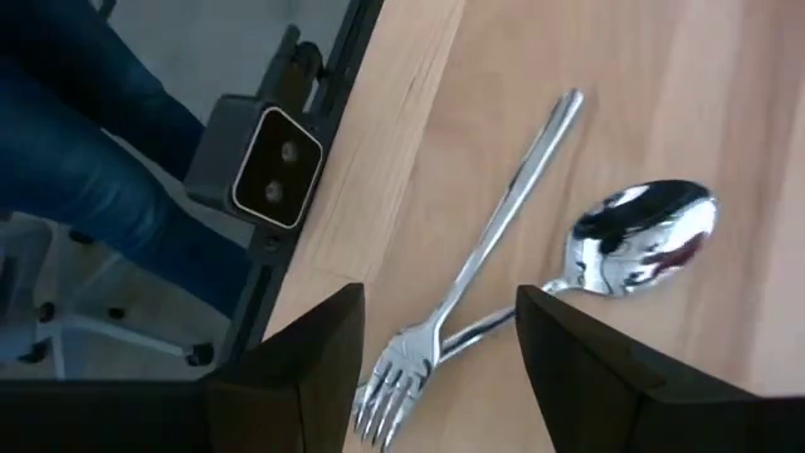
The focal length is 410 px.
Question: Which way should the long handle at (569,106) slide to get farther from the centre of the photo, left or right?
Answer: right

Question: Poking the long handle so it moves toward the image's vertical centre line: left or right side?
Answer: right

